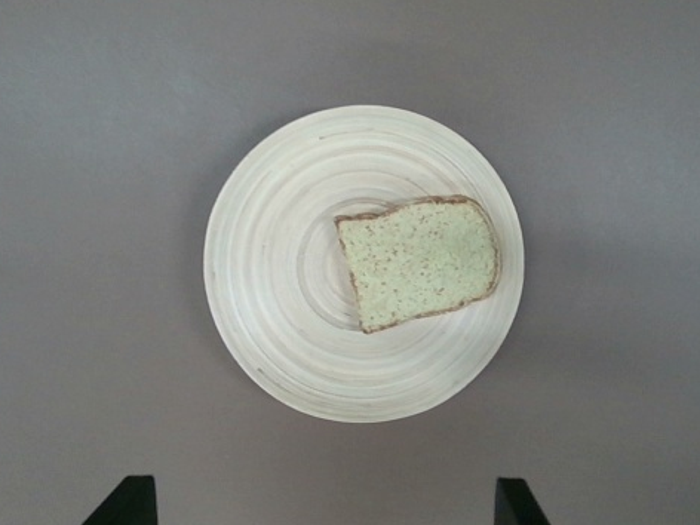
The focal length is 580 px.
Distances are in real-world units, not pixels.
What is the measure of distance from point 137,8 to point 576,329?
1.740 feet

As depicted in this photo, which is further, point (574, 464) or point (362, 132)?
point (574, 464)

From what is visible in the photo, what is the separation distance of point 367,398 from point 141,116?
13.62 inches

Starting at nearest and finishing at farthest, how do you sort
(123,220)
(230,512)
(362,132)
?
(362,132) < (123,220) < (230,512)

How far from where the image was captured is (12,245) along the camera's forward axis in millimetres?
563

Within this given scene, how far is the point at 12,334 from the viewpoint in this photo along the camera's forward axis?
576 mm

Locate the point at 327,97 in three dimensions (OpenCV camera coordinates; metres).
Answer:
(-0.022, -0.157, 0.557)

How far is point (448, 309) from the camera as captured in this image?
1.797ft

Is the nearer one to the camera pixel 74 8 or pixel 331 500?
pixel 74 8

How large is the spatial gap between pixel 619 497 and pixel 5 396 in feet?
2.202

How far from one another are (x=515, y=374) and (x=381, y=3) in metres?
0.392

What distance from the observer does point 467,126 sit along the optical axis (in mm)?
565

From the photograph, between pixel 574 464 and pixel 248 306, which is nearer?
pixel 248 306

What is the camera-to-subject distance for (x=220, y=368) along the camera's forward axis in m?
0.593

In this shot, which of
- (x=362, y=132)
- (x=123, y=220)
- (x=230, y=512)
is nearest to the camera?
(x=362, y=132)

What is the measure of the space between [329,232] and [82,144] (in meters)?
0.247

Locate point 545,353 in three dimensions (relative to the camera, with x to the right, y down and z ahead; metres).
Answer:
(0.207, 0.097, 0.601)

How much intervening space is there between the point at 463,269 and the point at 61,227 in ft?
1.276

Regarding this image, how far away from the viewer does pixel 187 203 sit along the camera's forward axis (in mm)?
567

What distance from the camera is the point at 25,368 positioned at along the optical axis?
58.2 centimetres

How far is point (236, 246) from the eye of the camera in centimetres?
54.3

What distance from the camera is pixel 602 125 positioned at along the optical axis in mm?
566

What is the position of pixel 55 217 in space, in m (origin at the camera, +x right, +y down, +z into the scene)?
(-0.284, -0.043, 0.561)
